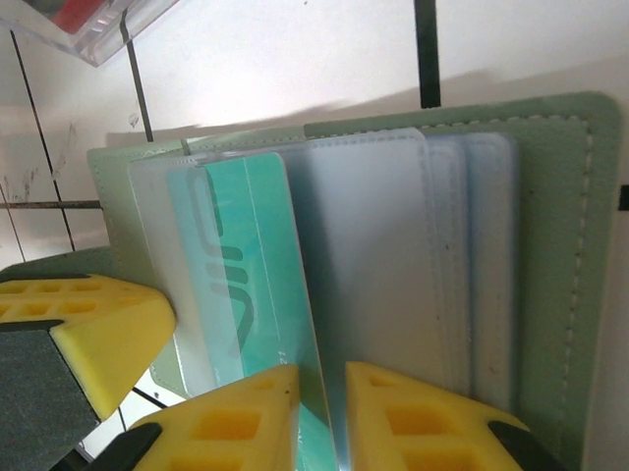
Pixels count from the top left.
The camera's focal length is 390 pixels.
**Question:** What's the camera's distance to point x=580, y=386? [cm]
**Answer:** 6.5 cm

**Question:** What's the camera's distance to point x=69, y=306? [cm]
**Answer:** 12.6 cm

**Question:** What's the camera's distance to point x=260, y=349? [cm]
**Answer:** 9.8 cm

**Question:** What's the camera's distance to point x=365, y=211? [cm]
**Answer:** 7.2 cm

**Question:** What's the camera's distance to point x=601, y=408? [cm]
**Answer:** 6.6 cm

**Question:** What's the camera's distance to point x=130, y=382? [cm]
**Answer:** 12.6 cm

**Question:** How far is point x=290, y=221 from where the picture was taken? [cm]
**Answer:** 7.9 cm

